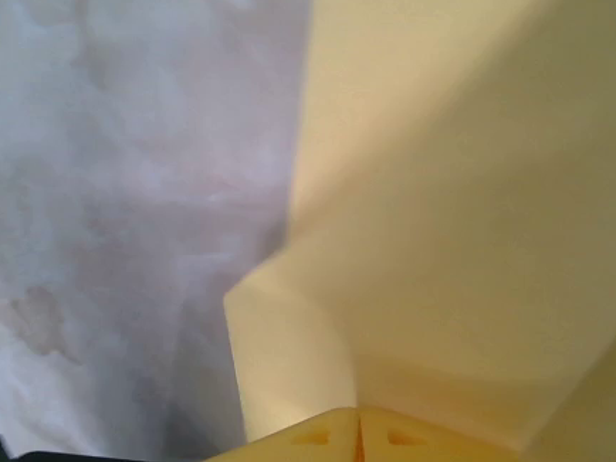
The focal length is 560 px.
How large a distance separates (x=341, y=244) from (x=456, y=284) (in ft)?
0.072

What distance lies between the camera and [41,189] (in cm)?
16.5

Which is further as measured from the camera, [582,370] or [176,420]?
[176,420]

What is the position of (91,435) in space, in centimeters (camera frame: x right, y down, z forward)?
(-7.1, 6.8, 19.1)

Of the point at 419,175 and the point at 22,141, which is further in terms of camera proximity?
the point at 22,141

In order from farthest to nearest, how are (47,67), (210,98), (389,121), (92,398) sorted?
(92,398) > (47,67) > (210,98) > (389,121)

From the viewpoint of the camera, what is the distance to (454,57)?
7.4 centimetres

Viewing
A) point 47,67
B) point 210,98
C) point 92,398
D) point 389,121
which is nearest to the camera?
point 389,121

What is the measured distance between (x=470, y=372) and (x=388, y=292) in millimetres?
18

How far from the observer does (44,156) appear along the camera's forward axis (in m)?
0.159

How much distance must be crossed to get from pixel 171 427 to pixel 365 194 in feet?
0.319

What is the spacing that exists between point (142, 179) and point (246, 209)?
0.110ft

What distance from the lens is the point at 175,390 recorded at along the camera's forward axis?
14.6cm

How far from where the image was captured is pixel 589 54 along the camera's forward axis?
63mm

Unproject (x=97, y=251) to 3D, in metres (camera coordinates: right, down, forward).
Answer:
(-0.055, 0.005, 0.153)

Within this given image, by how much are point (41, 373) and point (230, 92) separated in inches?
5.79

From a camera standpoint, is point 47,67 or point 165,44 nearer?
point 165,44

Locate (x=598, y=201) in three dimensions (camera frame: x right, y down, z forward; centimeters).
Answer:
(3.6, -0.4, 6.6)

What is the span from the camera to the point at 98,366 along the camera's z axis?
6.78 inches

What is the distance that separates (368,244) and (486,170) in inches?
0.98

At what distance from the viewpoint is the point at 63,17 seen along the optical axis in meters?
0.134

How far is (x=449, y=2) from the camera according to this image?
0.238 ft

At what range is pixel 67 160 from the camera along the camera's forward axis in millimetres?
151
